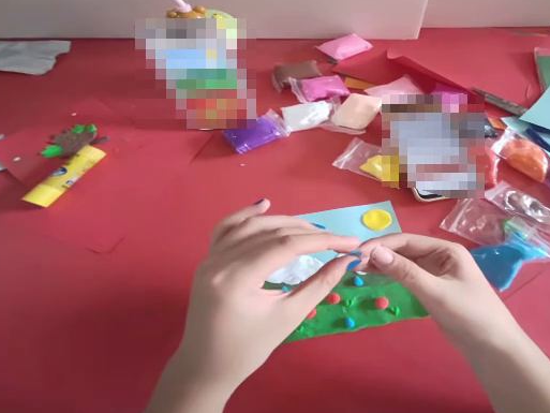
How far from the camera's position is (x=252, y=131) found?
425mm

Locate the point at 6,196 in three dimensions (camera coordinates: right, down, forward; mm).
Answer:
(-296, -22, 476)

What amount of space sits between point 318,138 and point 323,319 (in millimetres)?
261

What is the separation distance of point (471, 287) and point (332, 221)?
176mm

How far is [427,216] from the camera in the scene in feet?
1.155

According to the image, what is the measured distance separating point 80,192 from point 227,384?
1.128 feet

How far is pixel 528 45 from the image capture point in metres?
0.418

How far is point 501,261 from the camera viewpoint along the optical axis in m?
0.300

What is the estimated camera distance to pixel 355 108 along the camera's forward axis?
1.348ft

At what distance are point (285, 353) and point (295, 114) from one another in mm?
335

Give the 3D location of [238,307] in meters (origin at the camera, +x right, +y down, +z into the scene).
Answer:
(-0.016, 0.067, 0.199)

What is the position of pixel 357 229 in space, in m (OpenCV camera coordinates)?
(0.088, 0.033, 0.364)

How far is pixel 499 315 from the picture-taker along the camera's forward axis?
0.695 ft

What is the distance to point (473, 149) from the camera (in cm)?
34.4

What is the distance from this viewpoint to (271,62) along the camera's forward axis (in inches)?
19.27

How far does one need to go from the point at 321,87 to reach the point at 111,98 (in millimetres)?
299

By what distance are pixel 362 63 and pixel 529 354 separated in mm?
475

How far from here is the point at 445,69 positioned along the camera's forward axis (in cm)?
43.0
